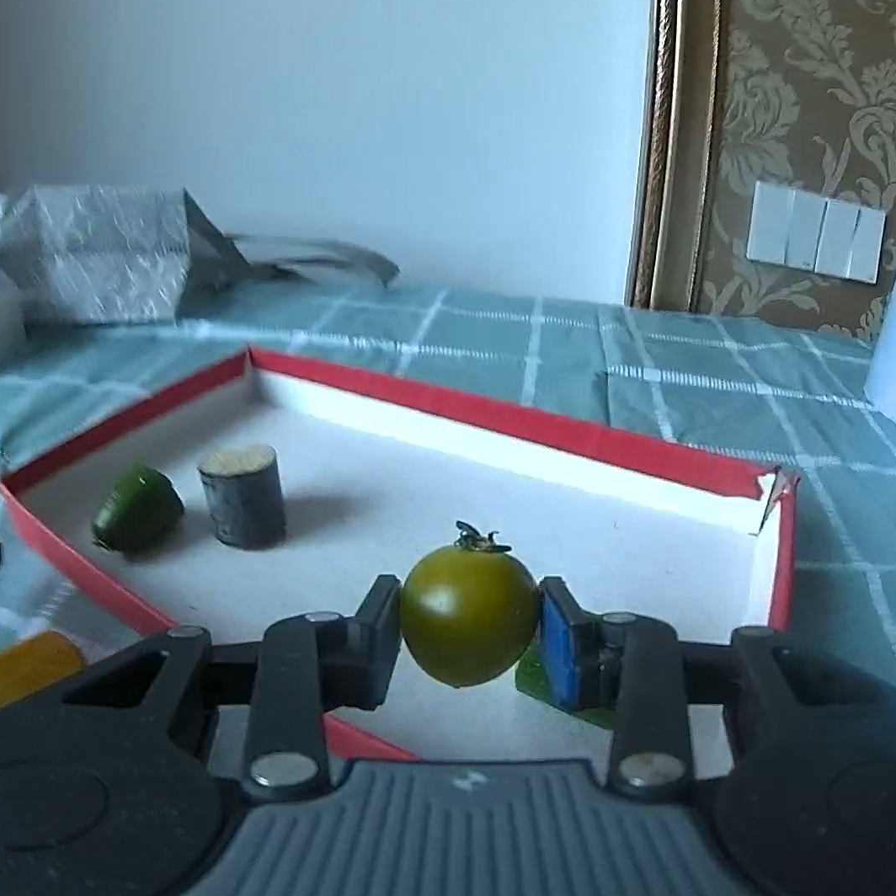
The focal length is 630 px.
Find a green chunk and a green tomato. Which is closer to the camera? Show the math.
Green chunk: at (141, 510), depth ~ 24.2 cm
Green tomato: at (469, 598), depth ~ 12.5 cm
Depths: 12.5 < 24.2
Answer: green tomato
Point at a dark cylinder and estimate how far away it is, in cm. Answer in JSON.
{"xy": [239, 480], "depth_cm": 24.7}
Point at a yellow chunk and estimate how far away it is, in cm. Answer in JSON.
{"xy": [29, 666], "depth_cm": 16.3}
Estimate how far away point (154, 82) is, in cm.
66.9
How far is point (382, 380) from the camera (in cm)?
34.7
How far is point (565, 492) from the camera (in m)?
0.306
